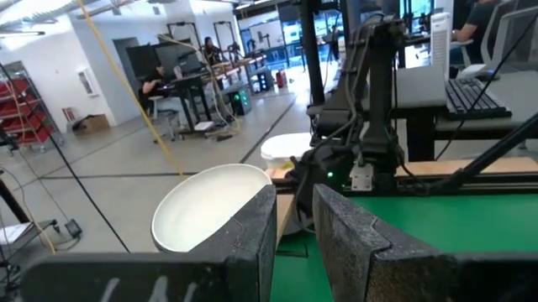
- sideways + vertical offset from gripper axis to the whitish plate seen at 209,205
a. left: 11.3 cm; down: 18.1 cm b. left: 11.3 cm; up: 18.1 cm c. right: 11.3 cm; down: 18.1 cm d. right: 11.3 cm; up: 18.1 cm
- a
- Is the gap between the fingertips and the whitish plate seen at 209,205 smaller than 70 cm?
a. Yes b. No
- a
